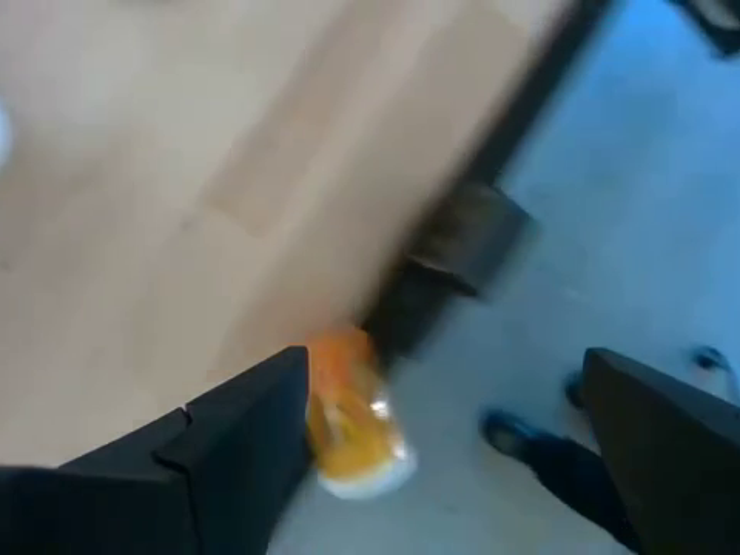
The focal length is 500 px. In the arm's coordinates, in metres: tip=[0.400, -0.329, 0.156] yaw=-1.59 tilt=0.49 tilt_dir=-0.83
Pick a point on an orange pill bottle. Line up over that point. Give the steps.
Orange pill bottle: at (346, 415)
Where the gripper would land: (293, 314)
Error right in the picture: about 0.021 m
Error up in the picture: about -0.049 m
Picture right, in the arm's axes = (cos(yaw), sin(yaw)) = (cos(-1.59), sin(-1.59)) = (-0.019, -1.000)
Picture up, in the arm's axes = (-sin(yaw), cos(yaw)) = (1.000, -0.019)
Move = error right * picture right + error up * picture up = 0.021 * (-0.019, -1.000) + (-0.049) * (1.000, -0.019) = (-0.049, -0.020) m
Target = tip + move = (0.400, -0.329) + (-0.049, -0.020) = (0.351, -0.349) m
Length of the move = sqrt((-0.049)^2 + (-0.020)^2) = 0.053 m
Lined up already (within 0.02 m)? 0.053 >= 0.02, so no
